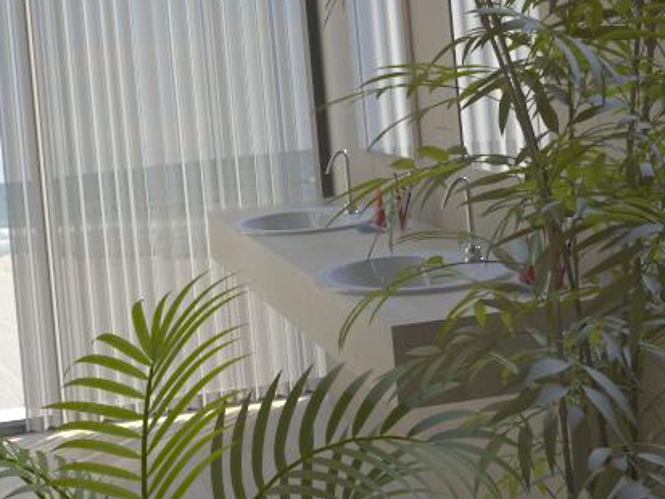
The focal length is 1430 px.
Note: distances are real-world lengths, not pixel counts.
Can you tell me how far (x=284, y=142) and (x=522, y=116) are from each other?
12.3ft

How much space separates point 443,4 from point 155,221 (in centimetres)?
178

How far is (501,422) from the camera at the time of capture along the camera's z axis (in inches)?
73.1

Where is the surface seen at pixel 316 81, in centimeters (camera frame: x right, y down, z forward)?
(-6, -66, 554)

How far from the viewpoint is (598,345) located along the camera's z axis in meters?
2.10

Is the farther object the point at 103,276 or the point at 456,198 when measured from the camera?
the point at 103,276

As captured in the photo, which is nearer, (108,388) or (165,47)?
(108,388)

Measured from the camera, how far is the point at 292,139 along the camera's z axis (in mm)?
5447

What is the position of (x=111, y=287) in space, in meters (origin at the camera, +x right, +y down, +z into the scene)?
(-0.83, 0.14, 5.39)

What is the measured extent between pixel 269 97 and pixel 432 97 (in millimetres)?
1294

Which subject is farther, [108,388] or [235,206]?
[235,206]

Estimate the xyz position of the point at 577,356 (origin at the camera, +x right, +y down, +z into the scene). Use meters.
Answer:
(0.34, 0.15, 2.06)

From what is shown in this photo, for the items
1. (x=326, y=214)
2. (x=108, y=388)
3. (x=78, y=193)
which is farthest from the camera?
(x=78, y=193)

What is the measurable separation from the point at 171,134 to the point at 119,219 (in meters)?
0.37

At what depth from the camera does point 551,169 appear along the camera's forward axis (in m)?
1.77

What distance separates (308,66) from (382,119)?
774mm

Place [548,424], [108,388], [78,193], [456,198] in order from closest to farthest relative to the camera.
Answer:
[108,388] → [548,424] → [456,198] → [78,193]

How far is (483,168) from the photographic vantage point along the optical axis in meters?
3.92

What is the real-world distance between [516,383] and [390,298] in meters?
1.69

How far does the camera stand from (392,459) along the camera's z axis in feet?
5.80

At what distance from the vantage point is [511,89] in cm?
175

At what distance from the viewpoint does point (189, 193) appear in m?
5.42

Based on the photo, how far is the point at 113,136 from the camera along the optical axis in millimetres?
5311
